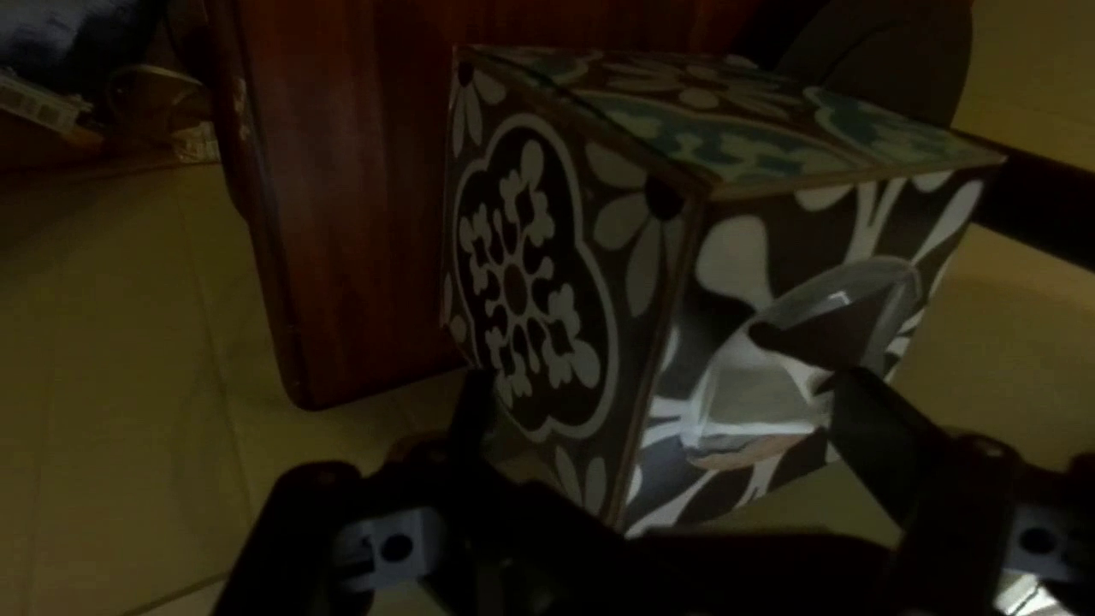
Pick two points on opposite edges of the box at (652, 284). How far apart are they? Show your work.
Actual size: about 16.2 cm
Edges: (445, 210), (893, 370)
Size in pixels = sqrt((893 - 445)^2 + (370 - 210)^2) = 476 px
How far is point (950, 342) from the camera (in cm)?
37.5
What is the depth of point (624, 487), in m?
0.161
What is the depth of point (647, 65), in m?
0.206
